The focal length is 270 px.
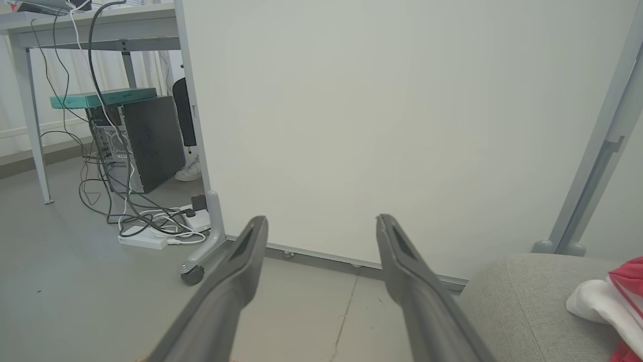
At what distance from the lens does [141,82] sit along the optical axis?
8.781ft

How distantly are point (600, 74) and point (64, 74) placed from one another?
313.1cm

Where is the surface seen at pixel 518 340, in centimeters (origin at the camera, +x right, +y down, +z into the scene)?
(23.2, 18.7, 29.8)

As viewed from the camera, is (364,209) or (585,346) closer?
(585,346)

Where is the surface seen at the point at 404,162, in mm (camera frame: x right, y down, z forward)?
(209, -45, 685)

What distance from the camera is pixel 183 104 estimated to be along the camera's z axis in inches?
60.03

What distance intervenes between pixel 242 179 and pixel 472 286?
66.6 cm

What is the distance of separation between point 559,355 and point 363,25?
644 millimetres

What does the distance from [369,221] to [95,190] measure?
5.350ft

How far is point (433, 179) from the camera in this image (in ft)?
2.23

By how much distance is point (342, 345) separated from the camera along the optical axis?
63.4cm

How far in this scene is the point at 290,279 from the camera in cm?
85.1

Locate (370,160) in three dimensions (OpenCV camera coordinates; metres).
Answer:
(0.125, -0.052, 0.707)

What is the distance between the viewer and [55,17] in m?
0.88

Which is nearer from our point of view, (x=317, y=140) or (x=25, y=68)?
(x=317, y=140)

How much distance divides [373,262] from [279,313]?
31.3 cm

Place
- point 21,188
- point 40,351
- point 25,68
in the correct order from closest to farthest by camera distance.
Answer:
point 40,351 → point 25,68 → point 21,188

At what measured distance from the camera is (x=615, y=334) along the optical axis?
10.07 inches

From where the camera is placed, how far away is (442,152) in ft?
2.15

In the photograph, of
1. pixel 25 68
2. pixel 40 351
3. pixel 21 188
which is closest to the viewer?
pixel 40 351

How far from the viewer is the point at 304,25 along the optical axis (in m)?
0.64

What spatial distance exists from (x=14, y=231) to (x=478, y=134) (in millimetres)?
1777
